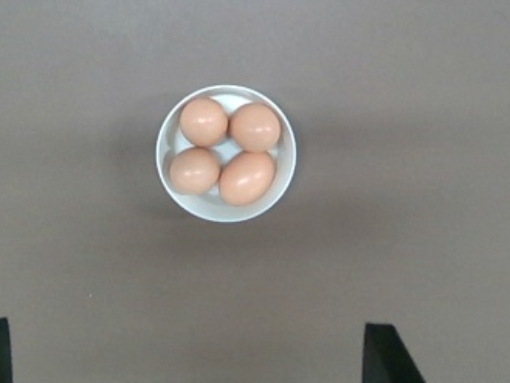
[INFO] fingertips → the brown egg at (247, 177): 14 in.
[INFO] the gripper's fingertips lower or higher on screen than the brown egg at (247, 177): Lower.
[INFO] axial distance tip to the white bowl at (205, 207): 14 in.
